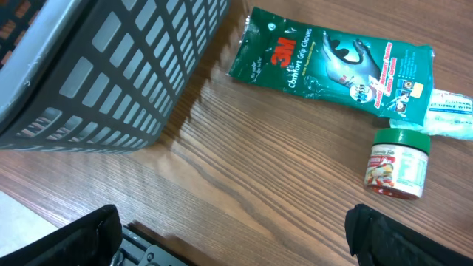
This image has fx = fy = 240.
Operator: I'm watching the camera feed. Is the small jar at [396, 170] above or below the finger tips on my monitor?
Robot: above
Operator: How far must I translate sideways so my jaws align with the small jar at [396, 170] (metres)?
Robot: right: 0.205 m
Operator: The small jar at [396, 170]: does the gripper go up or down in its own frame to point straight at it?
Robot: down
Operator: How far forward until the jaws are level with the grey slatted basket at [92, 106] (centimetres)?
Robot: ~10.2 cm
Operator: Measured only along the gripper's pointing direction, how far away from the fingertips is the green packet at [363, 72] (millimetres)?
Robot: ~301 mm
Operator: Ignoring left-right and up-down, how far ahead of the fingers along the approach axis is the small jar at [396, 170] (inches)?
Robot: ~7.2 in
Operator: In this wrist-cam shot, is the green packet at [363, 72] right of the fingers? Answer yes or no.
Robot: yes
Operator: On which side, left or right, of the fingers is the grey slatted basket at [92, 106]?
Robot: left
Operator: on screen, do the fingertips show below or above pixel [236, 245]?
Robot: above
